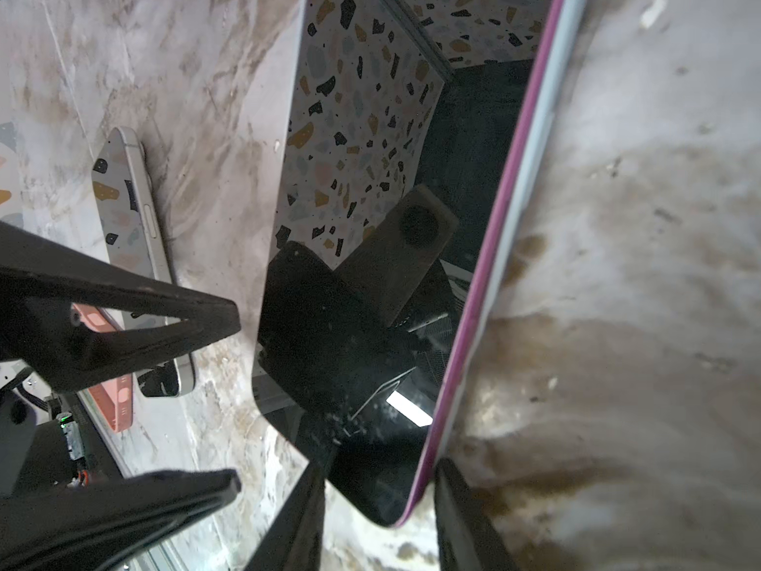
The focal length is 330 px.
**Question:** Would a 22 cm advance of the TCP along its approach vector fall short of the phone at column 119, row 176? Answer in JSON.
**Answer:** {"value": false}

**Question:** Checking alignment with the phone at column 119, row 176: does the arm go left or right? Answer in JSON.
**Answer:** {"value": "left"}

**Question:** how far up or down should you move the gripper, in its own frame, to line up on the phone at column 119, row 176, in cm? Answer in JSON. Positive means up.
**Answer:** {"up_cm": 5.7}

